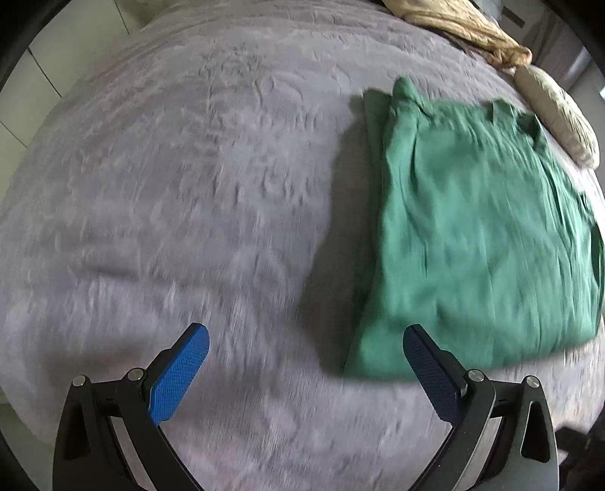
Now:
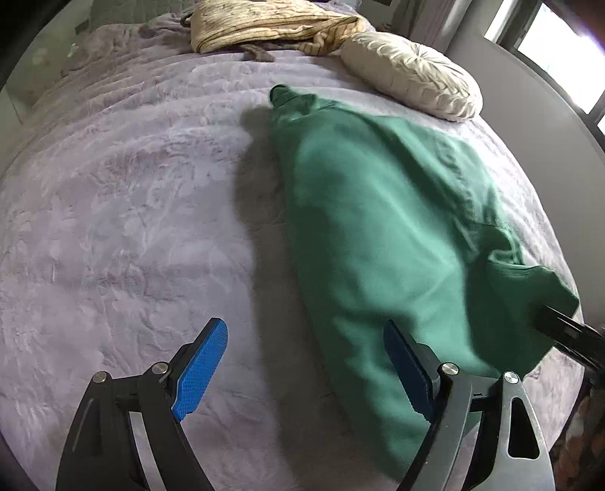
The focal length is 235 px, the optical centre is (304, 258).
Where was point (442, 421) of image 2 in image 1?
on the gripper
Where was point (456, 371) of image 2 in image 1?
on the gripper
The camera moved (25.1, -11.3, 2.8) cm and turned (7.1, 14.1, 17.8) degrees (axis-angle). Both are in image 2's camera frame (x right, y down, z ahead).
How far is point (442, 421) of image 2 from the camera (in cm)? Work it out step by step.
Match in image 1: it moves with the camera, so can't triangulate
Depth ≈ 4.6 cm
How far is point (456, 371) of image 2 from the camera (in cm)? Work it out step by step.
Match in image 1: it moves with the camera, so can't triangulate
Depth ≈ 6.8 cm
